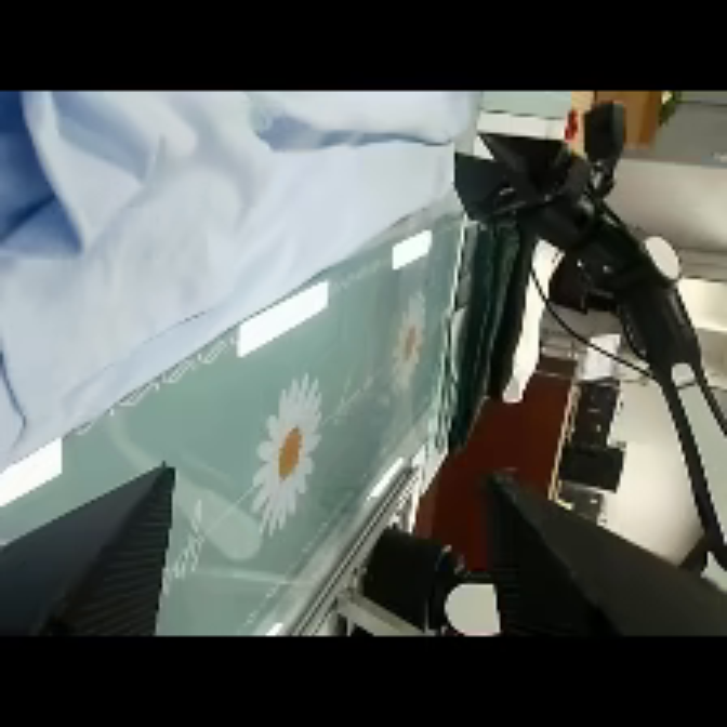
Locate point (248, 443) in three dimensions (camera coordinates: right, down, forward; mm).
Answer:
(-57, 42, 488)

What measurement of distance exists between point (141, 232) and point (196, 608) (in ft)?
0.790

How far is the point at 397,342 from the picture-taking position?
77.9 centimetres

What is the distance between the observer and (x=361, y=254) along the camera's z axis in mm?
618

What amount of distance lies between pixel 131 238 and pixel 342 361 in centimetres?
31.7

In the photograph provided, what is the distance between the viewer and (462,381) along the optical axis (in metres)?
1.103

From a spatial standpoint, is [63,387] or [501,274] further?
[501,274]

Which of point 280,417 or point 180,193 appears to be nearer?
point 180,193

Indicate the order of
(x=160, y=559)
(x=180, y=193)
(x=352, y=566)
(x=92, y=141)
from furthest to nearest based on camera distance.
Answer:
(x=352, y=566), (x=180, y=193), (x=92, y=141), (x=160, y=559)

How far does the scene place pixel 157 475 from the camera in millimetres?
114

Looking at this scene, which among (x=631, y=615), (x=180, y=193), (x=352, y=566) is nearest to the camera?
(x=631, y=615)

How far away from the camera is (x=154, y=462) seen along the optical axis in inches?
15.16

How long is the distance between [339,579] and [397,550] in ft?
0.313

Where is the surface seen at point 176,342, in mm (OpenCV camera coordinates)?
(-79, -16, 381)

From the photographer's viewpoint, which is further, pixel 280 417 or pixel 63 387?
pixel 280 417

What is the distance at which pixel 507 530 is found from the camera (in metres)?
0.109

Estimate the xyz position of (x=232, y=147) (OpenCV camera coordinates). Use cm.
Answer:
(-5.4, -11.5, 39.1)

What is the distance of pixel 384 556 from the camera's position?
802mm

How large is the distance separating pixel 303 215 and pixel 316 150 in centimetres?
4.1

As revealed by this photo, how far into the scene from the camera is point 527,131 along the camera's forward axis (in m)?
1.316

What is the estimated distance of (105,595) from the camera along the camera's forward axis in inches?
3.53

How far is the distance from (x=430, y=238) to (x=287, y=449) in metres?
0.347

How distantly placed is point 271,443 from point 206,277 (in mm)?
161
